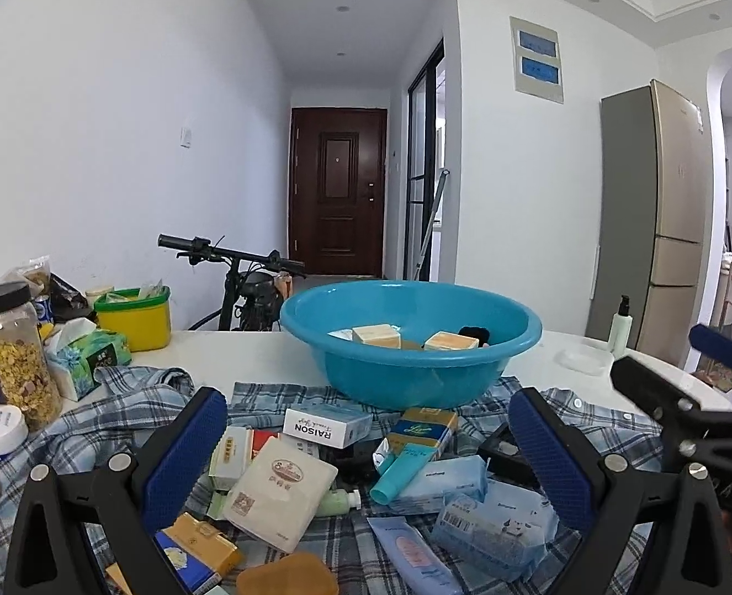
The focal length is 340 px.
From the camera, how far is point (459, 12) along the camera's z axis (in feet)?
4.130

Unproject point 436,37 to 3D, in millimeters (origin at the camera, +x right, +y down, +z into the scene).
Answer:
(480, -1775, 1789)

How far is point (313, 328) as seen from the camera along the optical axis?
0.471 m

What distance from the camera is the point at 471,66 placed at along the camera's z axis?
1358 millimetres

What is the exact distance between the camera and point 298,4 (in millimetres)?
1672

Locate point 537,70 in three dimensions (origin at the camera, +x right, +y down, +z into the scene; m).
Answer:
(0.928, -1.225, 1.359)

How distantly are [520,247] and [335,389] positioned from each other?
1.555m

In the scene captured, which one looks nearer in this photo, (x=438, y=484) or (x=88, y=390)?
(x=438, y=484)

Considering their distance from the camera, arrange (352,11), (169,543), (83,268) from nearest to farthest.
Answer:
(169,543) → (83,268) → (352,11)

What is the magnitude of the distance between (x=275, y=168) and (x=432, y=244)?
68.06 inches

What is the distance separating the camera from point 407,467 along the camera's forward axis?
0.233 metres

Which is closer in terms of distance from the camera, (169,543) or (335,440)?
(169,543)

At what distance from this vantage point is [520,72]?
53.76 inches

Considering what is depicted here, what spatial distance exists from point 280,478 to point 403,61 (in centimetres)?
357.4

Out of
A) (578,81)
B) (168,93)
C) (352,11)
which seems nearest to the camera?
(168,93)

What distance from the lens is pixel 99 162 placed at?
2.136ft

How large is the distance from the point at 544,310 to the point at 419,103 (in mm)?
2039

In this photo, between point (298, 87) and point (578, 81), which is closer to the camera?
point (578, 81)

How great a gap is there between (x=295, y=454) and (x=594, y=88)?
2.275 meters

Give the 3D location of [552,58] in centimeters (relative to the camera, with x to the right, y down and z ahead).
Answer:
(104.5, -133.6, 133.3)

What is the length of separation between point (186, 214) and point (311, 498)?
1394mm

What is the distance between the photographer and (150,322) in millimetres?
460

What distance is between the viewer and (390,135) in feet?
12.333
